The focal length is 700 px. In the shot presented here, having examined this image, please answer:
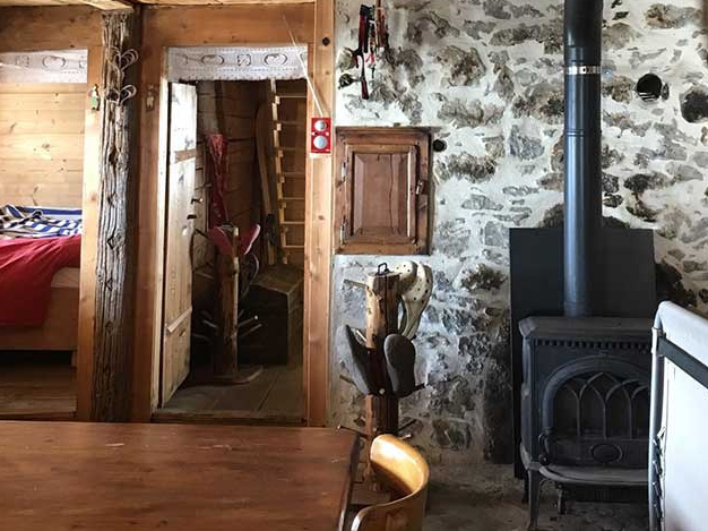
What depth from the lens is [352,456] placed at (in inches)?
69.8

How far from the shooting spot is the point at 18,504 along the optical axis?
1489 millimetres

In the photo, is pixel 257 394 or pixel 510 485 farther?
pixel 257 394

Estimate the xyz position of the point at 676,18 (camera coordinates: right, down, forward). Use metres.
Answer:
(1.60, -1.22, 3.43)

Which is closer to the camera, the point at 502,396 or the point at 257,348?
the point at 502,396

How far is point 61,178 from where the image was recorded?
6228mm

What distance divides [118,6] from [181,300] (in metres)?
1.70

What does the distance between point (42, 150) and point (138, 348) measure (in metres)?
3.19

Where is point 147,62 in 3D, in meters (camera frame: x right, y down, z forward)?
(-1.12, -1.10, 3.83)

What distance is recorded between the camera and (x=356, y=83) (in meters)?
3.56

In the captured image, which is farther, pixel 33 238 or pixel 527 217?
pixel 33 238

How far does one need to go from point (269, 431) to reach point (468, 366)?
1.79m

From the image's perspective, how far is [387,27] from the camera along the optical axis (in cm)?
352

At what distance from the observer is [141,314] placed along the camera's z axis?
3.85 meters

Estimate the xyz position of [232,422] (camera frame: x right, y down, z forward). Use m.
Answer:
(-0.65, 0.84, 3.79)

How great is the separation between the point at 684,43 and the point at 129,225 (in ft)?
9.84

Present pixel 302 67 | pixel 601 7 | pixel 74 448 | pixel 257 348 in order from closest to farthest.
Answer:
pixel 74 448, pixel 601 7, pixel 302 67, pixel 257 348

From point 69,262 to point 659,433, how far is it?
12.5ft

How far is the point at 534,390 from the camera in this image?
2956 millimetres

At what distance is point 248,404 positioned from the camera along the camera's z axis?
165 inches

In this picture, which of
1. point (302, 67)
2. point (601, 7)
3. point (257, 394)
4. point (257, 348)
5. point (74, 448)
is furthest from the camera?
point (257, 348)

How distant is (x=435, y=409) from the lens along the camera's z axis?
3567 millimetres

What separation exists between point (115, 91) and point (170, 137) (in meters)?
0.38
